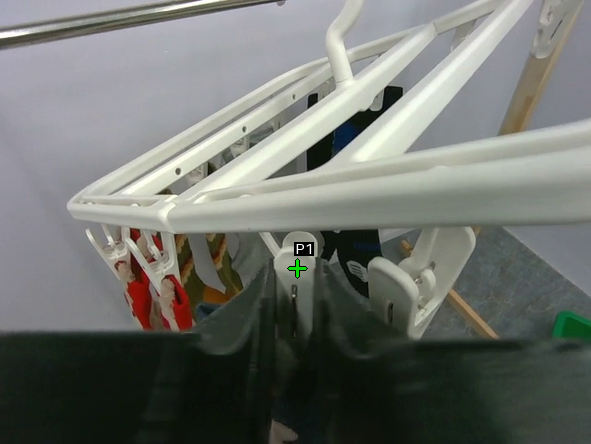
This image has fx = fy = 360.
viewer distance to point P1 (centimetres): 13
